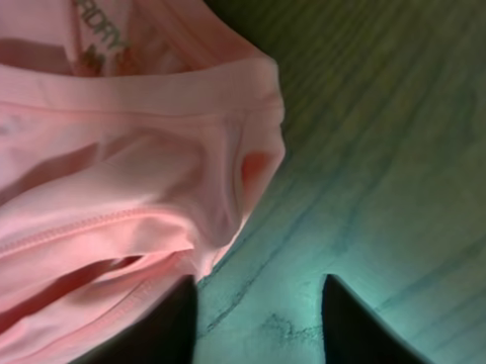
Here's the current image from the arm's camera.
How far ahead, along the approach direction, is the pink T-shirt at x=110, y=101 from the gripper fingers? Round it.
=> I'd say 6 cm.
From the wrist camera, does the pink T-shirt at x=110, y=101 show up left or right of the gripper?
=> Left!
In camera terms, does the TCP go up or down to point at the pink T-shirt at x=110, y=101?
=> Head up to aim at the pink T-shirt at x=110, y=101.
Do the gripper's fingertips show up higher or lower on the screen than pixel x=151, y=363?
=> In the picture, the gripper's fingertips appear higher than pixel x=151, y=363.
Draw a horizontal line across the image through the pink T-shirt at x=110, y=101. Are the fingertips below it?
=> Yes.
